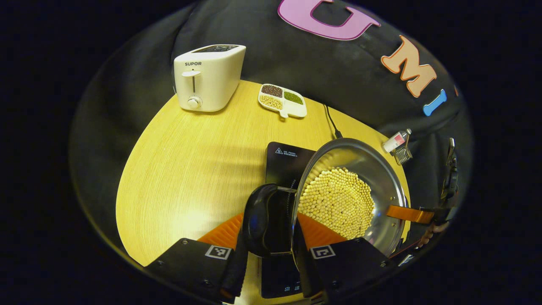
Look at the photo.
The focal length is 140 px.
Q1. Find the real distance, not the image one, between the black induction cooktop near (286, 163) and the round wooden table near (182, 169). Answer in a sentence.
A1. Between the black induction cooktop near (286, 163) and the round wooden table near (182, 169), the distance is 18.2 cm.

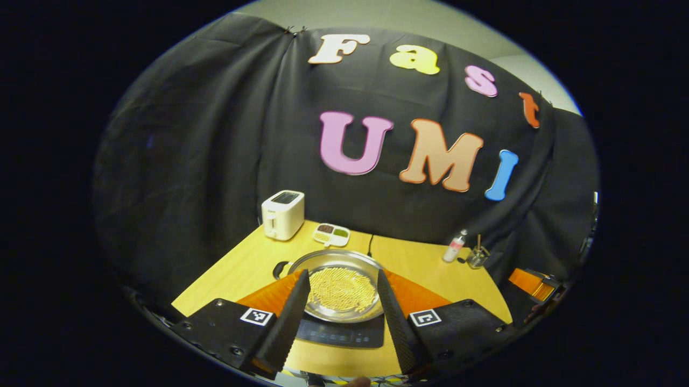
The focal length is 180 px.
Q2. Find the real distance, not the image one, between the yellow table near (242, 268) and the white toaster near (283, 214). Answer in a sentence.
A2. Between the yellow table near (242, 268) and the white toaster near (283, 214), the distance is 26.6 cm.

